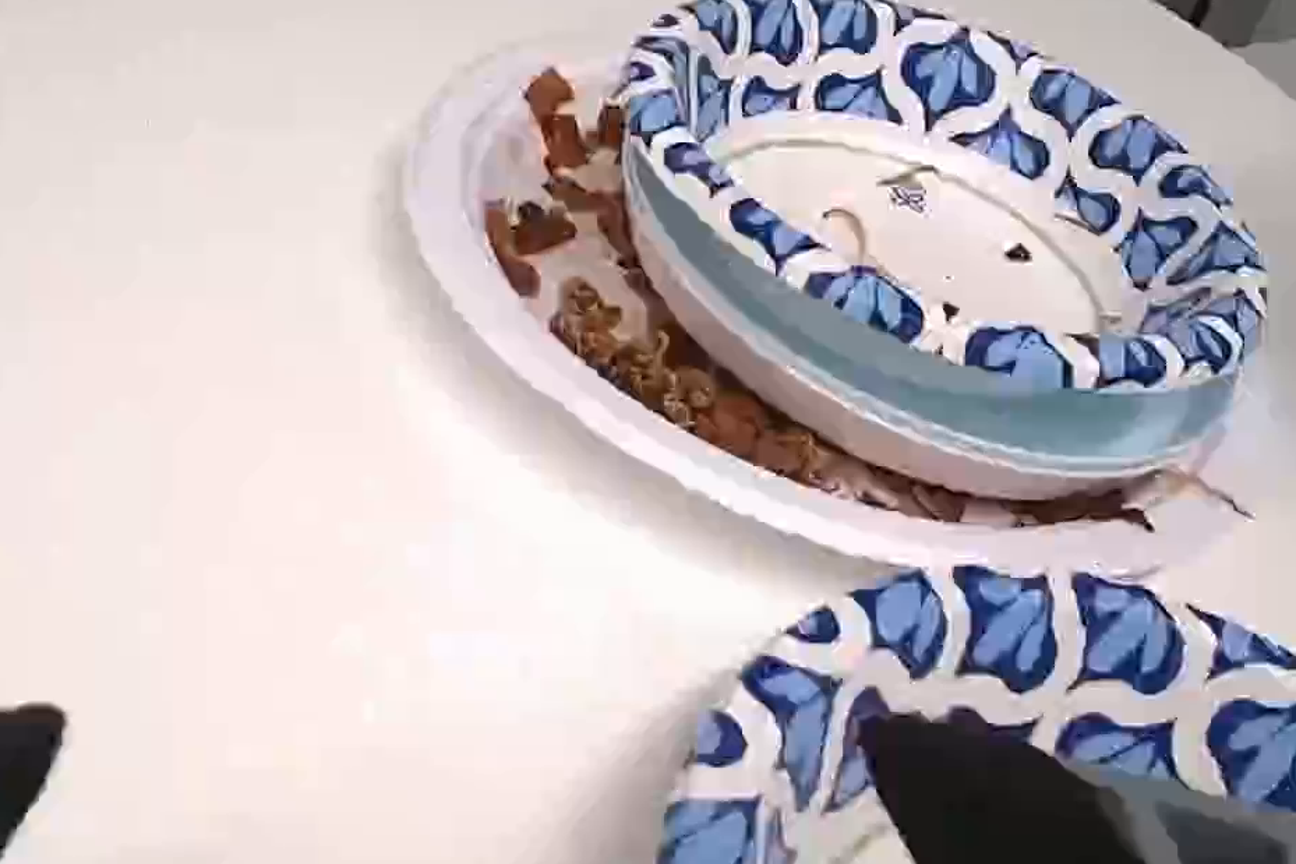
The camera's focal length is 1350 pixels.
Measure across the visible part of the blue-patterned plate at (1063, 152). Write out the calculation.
Real span ≈ 17.3 cm
Edge pixels: (623, 71), (1254, 344)
Span in pixels = √((1254 - 623)² + (344 - 71)²) = 688 px
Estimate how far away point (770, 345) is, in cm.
32.4
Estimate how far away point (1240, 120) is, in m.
0.586
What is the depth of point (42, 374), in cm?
31.8
